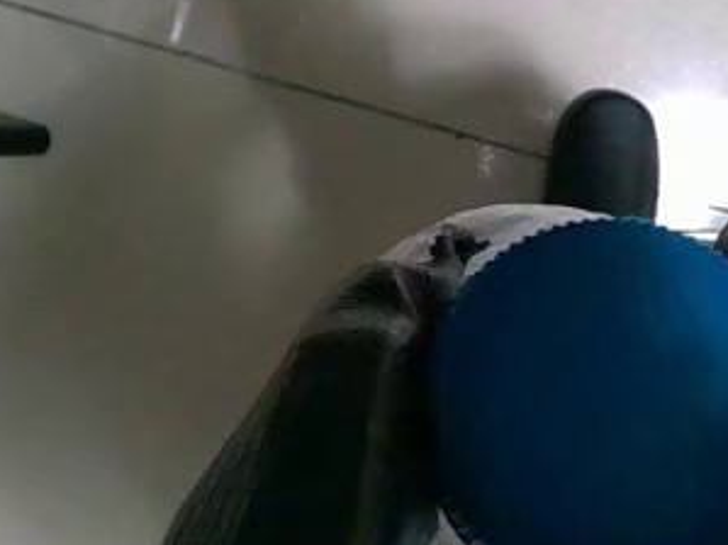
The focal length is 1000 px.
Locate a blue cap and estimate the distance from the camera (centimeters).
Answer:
(614, 409), 7.1 centimeters

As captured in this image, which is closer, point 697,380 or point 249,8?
point 697,380

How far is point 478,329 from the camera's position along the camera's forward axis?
7.7 centimetres

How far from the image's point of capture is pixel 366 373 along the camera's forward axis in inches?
2.90

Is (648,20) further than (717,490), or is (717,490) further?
(648,20)

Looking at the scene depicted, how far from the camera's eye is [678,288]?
0.075 meters

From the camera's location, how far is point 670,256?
0.251 feet

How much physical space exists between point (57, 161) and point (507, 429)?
61.3 centimetres

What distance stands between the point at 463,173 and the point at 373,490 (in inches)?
21.64

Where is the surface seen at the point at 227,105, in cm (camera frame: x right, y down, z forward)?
(-8.2, -10.3, 61.8)

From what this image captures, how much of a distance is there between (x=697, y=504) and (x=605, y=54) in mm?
537

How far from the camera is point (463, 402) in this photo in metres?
0.075

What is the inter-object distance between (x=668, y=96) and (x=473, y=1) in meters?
0.130

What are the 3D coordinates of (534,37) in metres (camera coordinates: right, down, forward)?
(0.101, -0.140, 0.577)

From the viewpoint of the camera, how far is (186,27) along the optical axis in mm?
613

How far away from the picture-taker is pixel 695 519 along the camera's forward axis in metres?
0.070

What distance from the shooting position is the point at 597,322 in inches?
2.91
